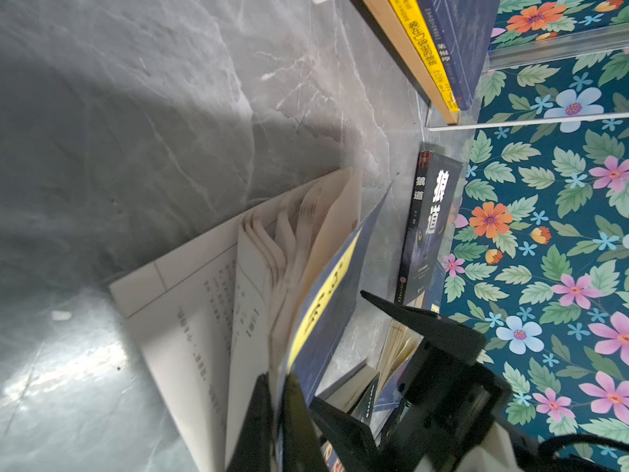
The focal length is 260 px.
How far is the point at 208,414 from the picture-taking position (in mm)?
141

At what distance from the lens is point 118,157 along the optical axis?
0.090 m

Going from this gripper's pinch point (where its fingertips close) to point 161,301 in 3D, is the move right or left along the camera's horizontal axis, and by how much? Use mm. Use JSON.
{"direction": "left", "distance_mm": 56}

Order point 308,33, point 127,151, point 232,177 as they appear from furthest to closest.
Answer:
point 308,33 > point 232,177 > point 127,151

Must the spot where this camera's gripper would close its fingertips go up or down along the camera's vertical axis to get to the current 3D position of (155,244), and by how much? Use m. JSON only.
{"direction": "up", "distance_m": 0.049}

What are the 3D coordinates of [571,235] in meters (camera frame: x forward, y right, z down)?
(0.685, 0.575, 0.000)

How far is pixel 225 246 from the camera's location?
13.8 cm

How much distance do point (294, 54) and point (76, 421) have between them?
0.655 ft

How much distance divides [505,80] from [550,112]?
12.5cm

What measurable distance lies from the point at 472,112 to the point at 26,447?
77.9cm

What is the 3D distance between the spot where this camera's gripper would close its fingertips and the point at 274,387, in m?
0.012

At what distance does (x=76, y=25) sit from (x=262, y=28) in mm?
86

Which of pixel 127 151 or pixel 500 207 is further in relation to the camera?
pixel 500 207

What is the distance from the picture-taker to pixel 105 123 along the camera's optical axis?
3.36 inches

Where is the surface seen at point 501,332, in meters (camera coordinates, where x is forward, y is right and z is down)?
(0.758, 0.480, 0.236)

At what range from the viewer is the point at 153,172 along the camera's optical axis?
0.333 ft

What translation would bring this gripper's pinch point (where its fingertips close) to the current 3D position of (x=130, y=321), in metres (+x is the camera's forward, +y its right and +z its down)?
(0.009, -0.064, -0.018)

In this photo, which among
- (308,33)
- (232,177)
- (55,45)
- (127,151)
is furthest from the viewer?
(308,33)

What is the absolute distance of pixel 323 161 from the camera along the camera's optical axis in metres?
0.202

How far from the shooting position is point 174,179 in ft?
0.358

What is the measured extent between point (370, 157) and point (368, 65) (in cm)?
7.2

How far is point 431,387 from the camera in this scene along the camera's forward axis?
20.8 centimetres

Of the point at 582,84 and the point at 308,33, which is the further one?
the point at 582,84

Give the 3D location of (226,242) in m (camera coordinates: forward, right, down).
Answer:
(0.137, -0.048, 0.003)

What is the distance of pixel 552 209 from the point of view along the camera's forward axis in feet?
2.295

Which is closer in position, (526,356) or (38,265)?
(38,265)

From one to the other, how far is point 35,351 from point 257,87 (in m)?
0.143
